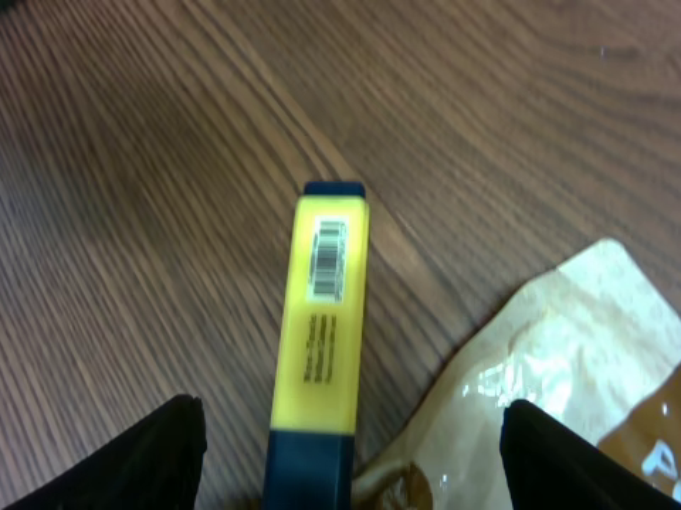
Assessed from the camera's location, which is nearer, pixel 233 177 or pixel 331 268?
pixel 331 268

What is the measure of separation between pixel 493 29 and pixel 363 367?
0.148 metres

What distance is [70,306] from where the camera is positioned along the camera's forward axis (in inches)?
6.75

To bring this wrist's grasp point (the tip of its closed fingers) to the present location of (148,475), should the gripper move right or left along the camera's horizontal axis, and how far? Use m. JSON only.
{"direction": "left", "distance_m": 0.033}

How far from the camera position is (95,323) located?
0.168 m

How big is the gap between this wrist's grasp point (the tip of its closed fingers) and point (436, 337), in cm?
6.6

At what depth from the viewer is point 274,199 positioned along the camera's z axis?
17.5cm

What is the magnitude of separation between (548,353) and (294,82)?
5.54 inches

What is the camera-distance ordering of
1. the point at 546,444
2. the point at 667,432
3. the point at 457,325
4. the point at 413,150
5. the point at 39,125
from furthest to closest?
the point at 39,125
the point at 413,150
the point at 457,325
the point at 667,432
the point at 546,444

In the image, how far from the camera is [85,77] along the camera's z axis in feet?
0.664

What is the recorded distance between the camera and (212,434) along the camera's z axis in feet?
0.501

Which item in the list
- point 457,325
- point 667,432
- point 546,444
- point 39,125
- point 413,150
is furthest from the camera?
point 39,125

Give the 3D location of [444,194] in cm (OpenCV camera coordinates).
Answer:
(3.9, -2.2, 16.9)

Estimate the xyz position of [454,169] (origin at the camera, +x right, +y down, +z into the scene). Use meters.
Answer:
(0.043, -0.032, 0.172)

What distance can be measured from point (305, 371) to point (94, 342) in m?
0.083

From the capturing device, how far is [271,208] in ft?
0.572

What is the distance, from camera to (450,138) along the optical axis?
6.91 inches

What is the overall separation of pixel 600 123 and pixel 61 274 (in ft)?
0.696

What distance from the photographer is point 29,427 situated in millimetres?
160

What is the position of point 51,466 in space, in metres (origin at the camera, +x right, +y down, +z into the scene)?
(-0.096, 0.070, 0.155)

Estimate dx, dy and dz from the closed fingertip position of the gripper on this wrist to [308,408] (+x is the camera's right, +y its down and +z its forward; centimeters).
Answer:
(-1.2, 0.9, 3.7)

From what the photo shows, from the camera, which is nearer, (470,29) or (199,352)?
(199,352)

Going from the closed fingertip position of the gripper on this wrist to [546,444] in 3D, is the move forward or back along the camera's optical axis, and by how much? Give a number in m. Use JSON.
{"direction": "back", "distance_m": 0.023}

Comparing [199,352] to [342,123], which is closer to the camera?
[199,352]

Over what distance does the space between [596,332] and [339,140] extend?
0.367ft

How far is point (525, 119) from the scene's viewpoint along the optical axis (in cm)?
17.5

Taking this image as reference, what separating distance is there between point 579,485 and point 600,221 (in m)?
0.122
